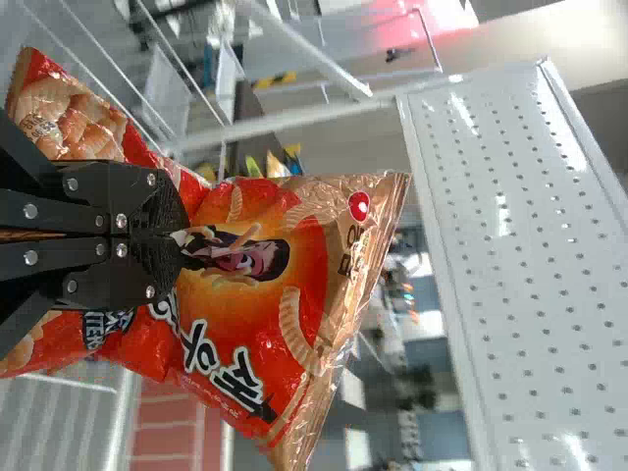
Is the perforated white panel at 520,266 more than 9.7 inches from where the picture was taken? yes
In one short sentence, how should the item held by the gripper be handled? The snack bag should be held with a light grip so that its contents are not crushed.
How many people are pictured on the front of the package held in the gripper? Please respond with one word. One
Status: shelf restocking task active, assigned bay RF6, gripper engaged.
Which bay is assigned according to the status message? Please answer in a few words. Bay RF6
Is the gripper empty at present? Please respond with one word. No
